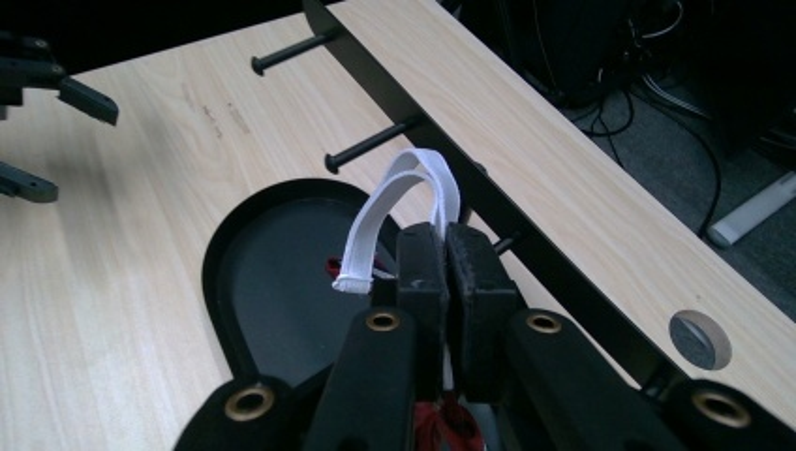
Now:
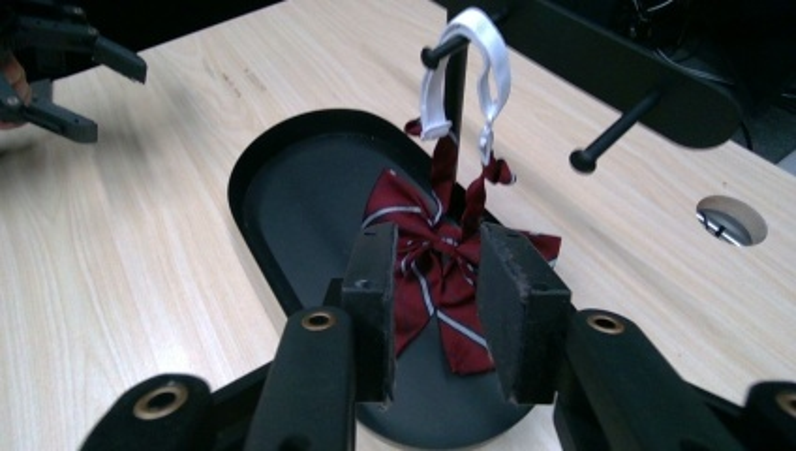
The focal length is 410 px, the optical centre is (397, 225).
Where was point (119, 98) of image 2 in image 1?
[84, 124]
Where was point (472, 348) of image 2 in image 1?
out of view
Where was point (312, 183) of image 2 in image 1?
[292, 257]
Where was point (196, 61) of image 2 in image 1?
[174, 85]
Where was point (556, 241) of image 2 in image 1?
hidden
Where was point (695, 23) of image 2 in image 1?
[686, 53]
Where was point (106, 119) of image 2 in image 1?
[68, 149]
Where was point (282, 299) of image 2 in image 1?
hidden
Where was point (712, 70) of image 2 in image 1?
[695, 102]
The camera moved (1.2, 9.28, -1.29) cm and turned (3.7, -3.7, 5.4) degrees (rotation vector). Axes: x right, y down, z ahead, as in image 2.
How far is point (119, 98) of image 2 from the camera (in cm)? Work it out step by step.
In image 1: (84, 124)
Lens distortion: small
With the camera's turn undone = (84, 124) rotated by (-3.7, 3.7, -5.4) degrees = (121, 182)
Shift in y = 182 − 98 = 84 px
Pixels from centre = 182 − 225 = -43 px
Depth = (focal length × move down − pixels from centre × move ahead) / shift = (410 × 9.28 − (-43) × (-1.29)) / 84 = (3804.8 − 55.47) / 84 = 3749.33 / 84 = 44.6 cm
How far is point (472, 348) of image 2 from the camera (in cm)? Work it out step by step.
In image 1: out of view, so can't triangulate
Depth ≈ 26.1 cm
